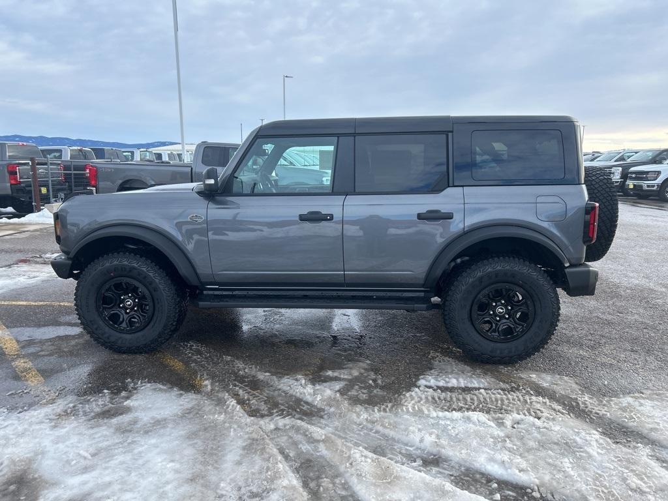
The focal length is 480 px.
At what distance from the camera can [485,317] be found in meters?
3.75

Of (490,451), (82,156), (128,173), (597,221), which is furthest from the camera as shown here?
(82,156)

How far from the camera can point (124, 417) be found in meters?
3.00

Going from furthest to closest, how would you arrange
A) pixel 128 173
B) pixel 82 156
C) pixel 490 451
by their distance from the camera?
pixel 82 156 → pixel 128 173 → pixel 490 451

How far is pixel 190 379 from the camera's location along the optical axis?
11.6 feet

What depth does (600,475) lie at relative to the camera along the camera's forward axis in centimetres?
245

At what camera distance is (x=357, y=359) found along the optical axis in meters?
3.92

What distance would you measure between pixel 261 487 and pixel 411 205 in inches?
87.6

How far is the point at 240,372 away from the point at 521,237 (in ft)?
7.78

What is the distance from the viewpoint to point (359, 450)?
2.67 m

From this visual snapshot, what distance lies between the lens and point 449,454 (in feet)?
8.64

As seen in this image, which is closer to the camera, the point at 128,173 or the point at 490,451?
the point at 490,451

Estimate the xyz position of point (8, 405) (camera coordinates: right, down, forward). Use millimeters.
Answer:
(-2155, 1027, 3148)

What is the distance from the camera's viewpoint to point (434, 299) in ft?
15.9

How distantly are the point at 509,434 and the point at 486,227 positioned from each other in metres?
1.50

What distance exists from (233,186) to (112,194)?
1103mm

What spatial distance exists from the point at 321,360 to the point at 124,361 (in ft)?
5.28

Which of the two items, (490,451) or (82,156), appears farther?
(82,156)

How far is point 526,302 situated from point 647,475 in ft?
4.78

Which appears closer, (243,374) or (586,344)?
(243,374)

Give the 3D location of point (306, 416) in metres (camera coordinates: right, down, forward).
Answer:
(-0.17, 1.05, 3.01)

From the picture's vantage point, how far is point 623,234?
10070 millimetres

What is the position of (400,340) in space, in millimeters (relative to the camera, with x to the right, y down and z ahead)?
(611, 826, 4344)
